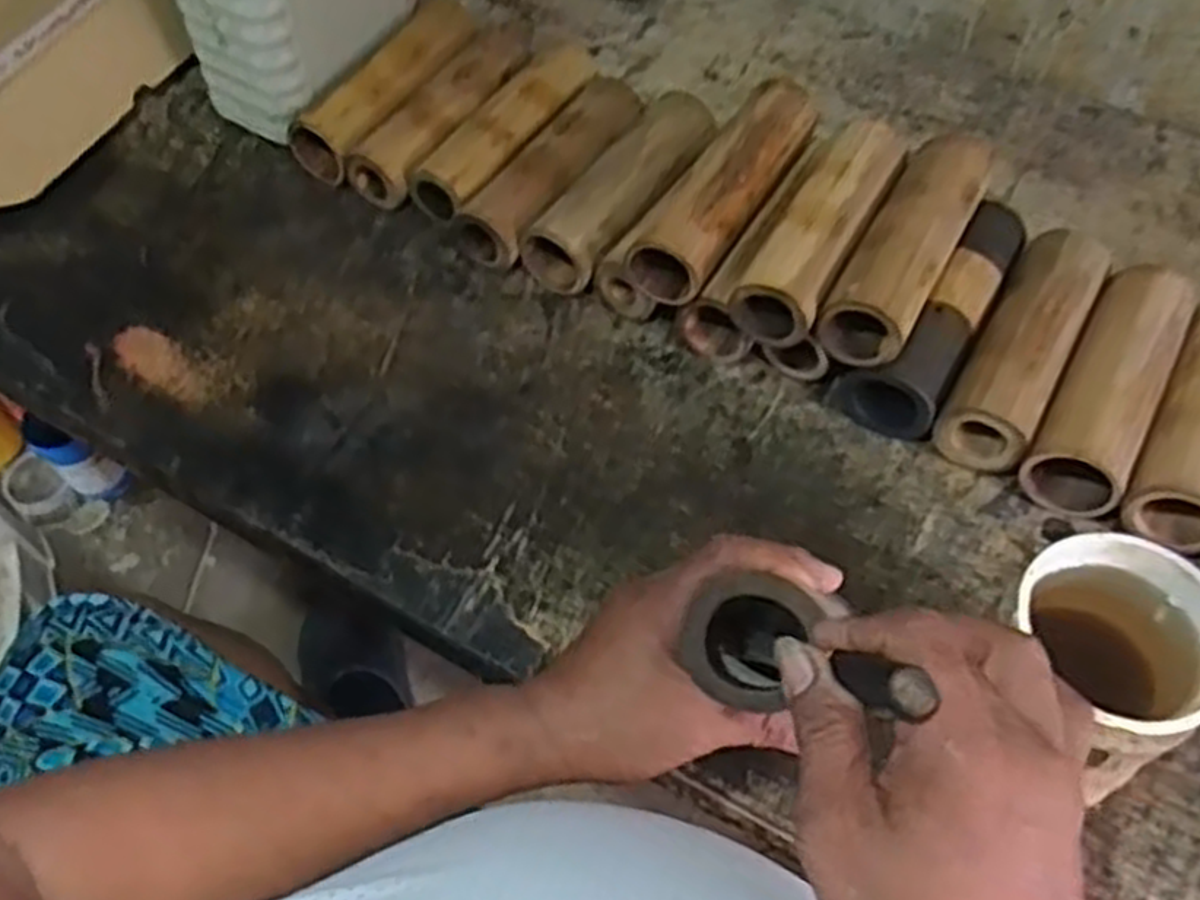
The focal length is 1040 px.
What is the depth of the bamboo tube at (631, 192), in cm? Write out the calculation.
Edge pixels: (697, 97), (538, 284)
True size ≈ 17.8 cm
Apparent size = √((697 − 538)² + (284 − 97)²) = 245 px
Depth = focal length × true size / apparent size = 1040 × 17.8 / 245 = 75.6 cm
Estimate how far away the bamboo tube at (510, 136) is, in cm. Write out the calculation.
Edge pixels: (420, 205), (585, 48)
True size ≈ 17.3 cm
Apparent size = √((585 − 420)² + (205 − 48)²) = 228 px
Depth = focal length × true size / apparent size = 1040 × 17.3 / 228 = 78.9 cm
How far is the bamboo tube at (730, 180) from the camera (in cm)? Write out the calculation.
Edge pixels: (806, 93), (637, 292)
True size ≈ 17.2 cm
Apparent size = √((806 − 637)² + (292 − 93)²) = 261 px
Depth = focal length × true size / apparent size = 1040 × 17.2 / 261 = 68.5 cm
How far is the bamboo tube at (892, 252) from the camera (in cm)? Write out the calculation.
Edge pixels: (964, 135), (841, 365)
True size ≈ 16.2 cm
Apparent size = √((964 − 841)² + (365 − 135)²) = 261 px
Depth = focal length × true size / apparent size = 1040 × 16.2 / 261 = 64.6 cm
